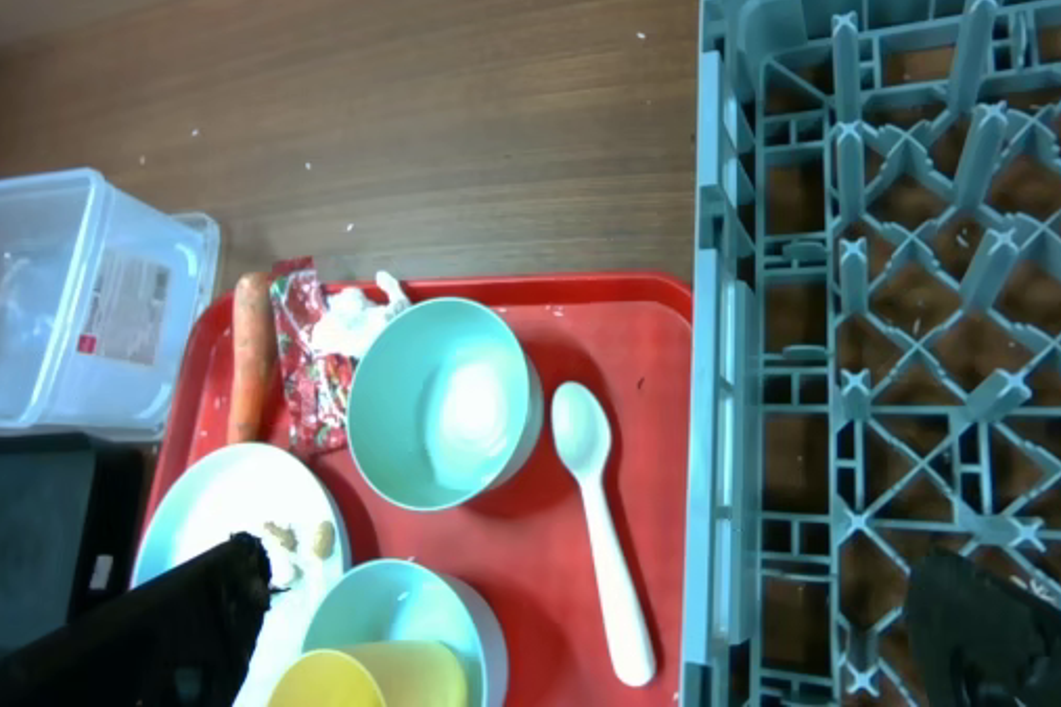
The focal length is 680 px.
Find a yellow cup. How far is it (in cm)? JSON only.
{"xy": [384, 674], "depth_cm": 31.0}
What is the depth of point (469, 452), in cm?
41.1
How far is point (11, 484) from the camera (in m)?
0.568
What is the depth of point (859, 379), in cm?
28.2
